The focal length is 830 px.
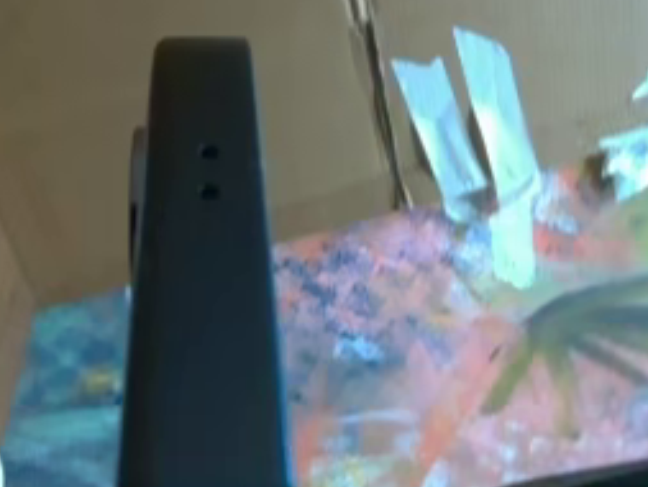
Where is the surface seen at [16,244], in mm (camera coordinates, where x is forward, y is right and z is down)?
(909, -349, 1)

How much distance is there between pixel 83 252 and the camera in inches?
36.65

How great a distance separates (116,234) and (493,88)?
1.452ft

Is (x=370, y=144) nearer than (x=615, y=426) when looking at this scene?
Yes

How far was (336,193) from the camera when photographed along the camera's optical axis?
96.1cm

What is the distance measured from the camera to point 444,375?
43.94 inches

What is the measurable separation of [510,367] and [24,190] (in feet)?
2.16

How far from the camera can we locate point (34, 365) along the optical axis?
39.28 inches

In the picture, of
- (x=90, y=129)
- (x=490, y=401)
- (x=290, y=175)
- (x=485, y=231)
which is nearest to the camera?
(x=90, y=129)

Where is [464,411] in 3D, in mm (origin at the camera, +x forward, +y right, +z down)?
(1150, 186, 228)

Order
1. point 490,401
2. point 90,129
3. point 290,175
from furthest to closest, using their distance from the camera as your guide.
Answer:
point 490,401 > point 290,175 > point 90,129

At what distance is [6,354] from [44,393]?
0.790ft

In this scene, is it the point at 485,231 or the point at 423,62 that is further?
the point at 485,231

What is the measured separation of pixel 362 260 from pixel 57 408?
432mm

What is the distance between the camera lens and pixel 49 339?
0.99 m

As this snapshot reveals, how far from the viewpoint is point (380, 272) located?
1026 millimetres

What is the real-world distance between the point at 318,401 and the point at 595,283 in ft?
1.23

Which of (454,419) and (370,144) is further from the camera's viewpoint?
(454,419)

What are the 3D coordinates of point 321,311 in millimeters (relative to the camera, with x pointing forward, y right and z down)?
(1034, -6, 84)

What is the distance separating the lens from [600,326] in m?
1.12

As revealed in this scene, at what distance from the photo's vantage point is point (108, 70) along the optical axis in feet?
2.78

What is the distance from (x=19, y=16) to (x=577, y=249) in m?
0.70

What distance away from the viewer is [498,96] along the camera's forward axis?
94.6 centimetres
